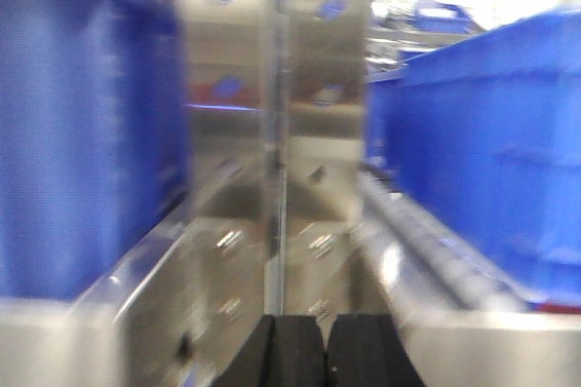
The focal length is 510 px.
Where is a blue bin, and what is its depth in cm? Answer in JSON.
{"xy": [525, 156], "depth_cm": 30.0}
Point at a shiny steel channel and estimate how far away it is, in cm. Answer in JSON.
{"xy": [277, 236], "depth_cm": 32.9}
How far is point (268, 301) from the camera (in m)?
0.346
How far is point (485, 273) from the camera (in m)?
0.334
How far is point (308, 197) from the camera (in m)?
0.321
